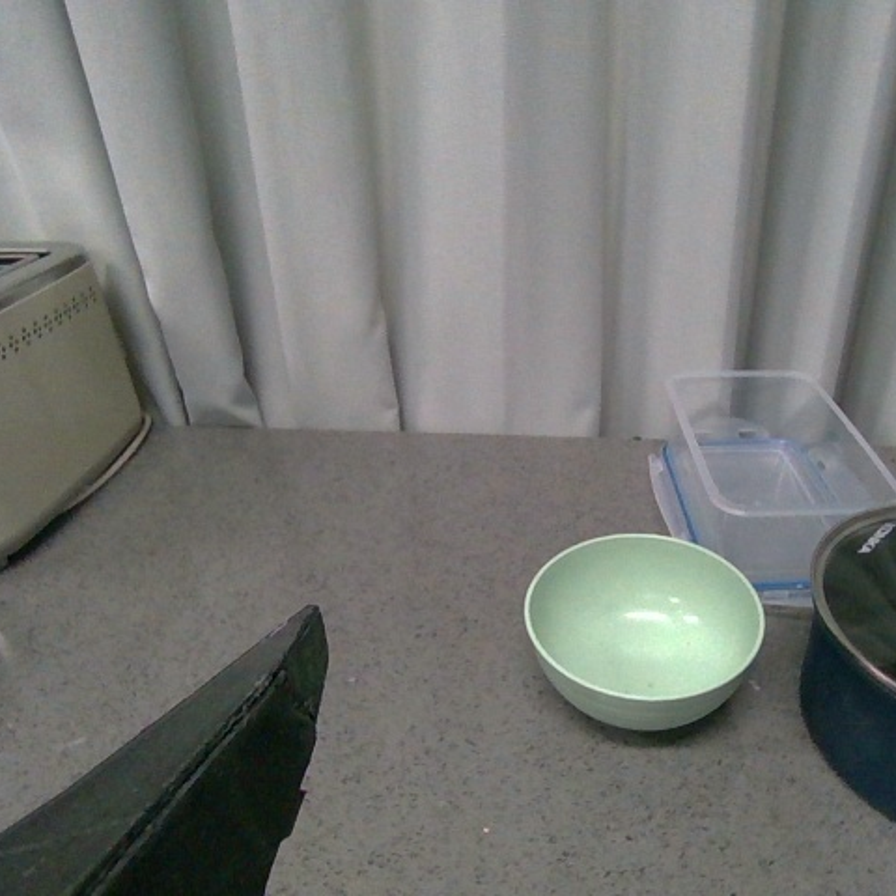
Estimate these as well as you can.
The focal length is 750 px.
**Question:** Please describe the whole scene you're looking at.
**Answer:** I'm looking at a grey speckled counter with a light curtain hanging behind it. A toaster is partly visible on the left, while a green bowl, a clear plastic container and a dark blue pot with a glass lid are on the right. Part of my dark gripper reaches in from the lower left.

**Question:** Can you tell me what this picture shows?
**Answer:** It shows a speckled grey countertop with a toaster, a bowl, a clear plastic container and a lidded pot in front of a pale curtain.

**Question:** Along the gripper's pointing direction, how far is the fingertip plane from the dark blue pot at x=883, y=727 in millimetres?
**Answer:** Roughly 162mm ahead of the tips.

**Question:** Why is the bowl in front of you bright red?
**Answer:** The bowl isn't red; it's pale green.

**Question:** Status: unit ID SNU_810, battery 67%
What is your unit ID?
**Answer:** SNU_810

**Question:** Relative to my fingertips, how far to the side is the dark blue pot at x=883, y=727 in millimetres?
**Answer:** My estimate is 145mm to the right.

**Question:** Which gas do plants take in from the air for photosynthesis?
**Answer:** Carbon dioxide

